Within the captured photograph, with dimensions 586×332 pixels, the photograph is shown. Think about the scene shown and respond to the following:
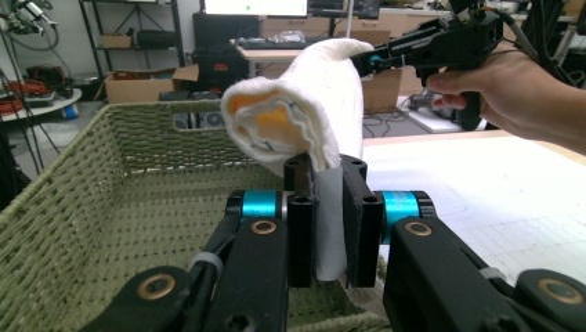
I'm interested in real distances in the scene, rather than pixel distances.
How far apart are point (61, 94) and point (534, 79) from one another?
306.3 centimetres

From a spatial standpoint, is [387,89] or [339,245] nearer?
[339,245]

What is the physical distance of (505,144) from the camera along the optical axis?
0.66 metres

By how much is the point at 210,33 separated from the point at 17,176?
6.907ft

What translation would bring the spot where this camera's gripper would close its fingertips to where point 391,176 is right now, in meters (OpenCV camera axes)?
(0.162, 0.010, 0.408)

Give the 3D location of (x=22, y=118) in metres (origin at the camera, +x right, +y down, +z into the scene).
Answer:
(-2.015, -0.356, 2.217)

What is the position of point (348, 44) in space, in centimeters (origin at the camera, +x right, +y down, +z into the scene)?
(5.9, -12.9, 31.8)

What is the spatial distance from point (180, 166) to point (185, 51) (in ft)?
9.23

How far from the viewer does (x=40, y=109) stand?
2171mm

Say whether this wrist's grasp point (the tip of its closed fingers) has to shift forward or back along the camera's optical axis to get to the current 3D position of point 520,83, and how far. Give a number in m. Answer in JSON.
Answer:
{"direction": "forward", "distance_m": 0.149}

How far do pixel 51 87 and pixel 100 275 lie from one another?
2689 millimetres

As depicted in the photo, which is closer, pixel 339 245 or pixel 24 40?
pixel 339 245

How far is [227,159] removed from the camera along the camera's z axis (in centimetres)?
51.1

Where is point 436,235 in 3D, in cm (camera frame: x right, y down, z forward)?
(3.3, 1.6, 6.8)

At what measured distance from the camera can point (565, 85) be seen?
0.834ft

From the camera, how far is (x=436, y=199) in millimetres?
463

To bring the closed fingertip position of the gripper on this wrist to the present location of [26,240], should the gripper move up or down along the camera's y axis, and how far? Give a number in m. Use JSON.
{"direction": "down", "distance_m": 0.051}

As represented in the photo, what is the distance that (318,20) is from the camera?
7.232 ft

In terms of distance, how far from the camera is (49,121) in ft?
7.64

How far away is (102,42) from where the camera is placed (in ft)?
8.46

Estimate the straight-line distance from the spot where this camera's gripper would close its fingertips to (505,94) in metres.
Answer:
0.25

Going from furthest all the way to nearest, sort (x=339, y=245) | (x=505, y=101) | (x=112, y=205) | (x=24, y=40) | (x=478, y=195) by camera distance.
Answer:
(x=24, y=40)
(x=478, y=195)
(x=112, y=205)
(x=505, y=101)
(x=339, y=245)

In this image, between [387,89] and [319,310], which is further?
[387,89]

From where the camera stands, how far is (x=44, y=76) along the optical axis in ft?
8.44

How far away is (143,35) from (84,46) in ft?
1.96

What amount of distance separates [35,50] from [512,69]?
138.72 inches

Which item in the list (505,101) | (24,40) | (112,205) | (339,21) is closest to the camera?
(505,101)
